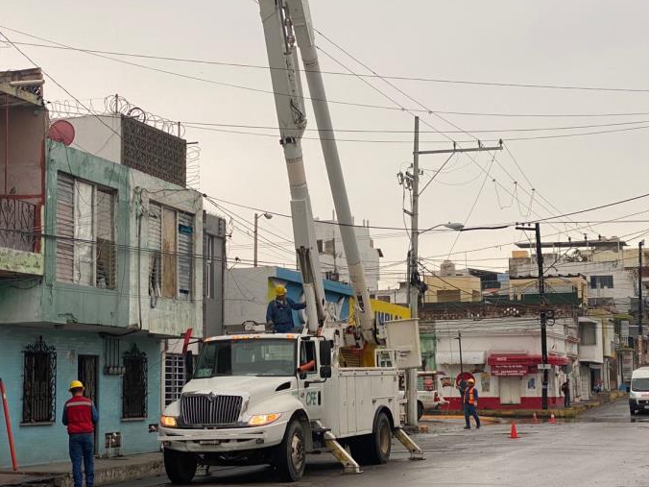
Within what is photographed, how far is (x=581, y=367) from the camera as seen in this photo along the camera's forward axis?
7386cm

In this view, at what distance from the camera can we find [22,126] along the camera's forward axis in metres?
20.7

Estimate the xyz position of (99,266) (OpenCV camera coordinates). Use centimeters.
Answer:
(-510, 52, 2258)

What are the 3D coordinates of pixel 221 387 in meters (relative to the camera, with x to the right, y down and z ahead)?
(-1.73, 2.42, 16.79)

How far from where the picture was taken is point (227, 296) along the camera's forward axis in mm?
35360

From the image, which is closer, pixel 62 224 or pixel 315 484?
pixel 315 484

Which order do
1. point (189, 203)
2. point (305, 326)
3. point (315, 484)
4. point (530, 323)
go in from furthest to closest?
point (530, 323) > point (189, 203) > point (305, 326) > point (315, 484)

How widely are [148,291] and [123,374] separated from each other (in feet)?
6.97

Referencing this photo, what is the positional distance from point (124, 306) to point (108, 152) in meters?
5.22

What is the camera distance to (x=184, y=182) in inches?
1108

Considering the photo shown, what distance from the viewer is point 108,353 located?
23.7m

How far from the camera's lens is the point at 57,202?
20.9 metres

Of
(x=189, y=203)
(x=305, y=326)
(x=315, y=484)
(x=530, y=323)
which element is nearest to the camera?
(x=315, y=484)

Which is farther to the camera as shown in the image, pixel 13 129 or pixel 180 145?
pixel 180 145

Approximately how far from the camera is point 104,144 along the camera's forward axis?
1046 inches

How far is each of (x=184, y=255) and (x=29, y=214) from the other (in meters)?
6.45

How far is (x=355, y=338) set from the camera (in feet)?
70.9

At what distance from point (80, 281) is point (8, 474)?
15.4 feet

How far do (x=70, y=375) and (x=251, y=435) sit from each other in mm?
7522

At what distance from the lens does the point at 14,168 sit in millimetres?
20630

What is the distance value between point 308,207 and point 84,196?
5316 mm

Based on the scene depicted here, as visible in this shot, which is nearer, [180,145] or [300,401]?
[300,401]

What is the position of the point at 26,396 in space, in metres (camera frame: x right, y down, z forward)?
(-6.12, 3.14, 20.44)
